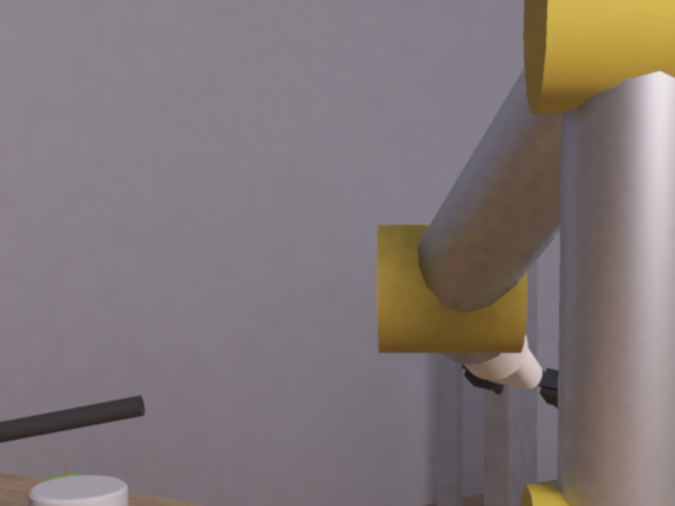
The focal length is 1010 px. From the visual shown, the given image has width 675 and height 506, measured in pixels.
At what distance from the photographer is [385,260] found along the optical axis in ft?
2.450

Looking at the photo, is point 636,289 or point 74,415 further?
point 74,415

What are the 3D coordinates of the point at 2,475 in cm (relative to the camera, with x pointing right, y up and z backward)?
(-40.7, -27.1, -122.9)

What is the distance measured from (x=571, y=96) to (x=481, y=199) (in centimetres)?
13.8

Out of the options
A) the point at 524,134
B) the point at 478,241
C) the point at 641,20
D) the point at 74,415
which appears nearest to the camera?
the point at 641,20

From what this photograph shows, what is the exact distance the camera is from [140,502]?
1.112 meters

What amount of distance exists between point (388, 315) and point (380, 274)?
0.031 metres

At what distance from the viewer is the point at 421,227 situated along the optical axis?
0.774 meters

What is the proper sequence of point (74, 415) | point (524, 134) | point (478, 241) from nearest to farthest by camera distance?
point (524, 134)
point (478, 241)
point (74, 415)

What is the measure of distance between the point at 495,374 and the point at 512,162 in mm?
313

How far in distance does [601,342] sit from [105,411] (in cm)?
66.2

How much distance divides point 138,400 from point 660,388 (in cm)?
65.9

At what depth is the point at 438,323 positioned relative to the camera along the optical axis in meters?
0.745

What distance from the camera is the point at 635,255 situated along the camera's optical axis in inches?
20.27

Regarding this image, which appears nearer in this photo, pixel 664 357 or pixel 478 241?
pixel 664 357

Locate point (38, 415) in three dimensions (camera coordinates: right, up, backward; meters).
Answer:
(-0.315, -0.172, -1.066)

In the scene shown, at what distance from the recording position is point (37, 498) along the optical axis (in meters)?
0.600

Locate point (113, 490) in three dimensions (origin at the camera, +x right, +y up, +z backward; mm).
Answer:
(-136, -144, -612)

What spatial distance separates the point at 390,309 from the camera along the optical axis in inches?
29.30

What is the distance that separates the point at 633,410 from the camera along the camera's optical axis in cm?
52.4

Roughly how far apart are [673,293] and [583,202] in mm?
65

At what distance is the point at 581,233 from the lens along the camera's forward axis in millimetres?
531

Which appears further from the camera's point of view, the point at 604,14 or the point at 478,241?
the point at 478,241
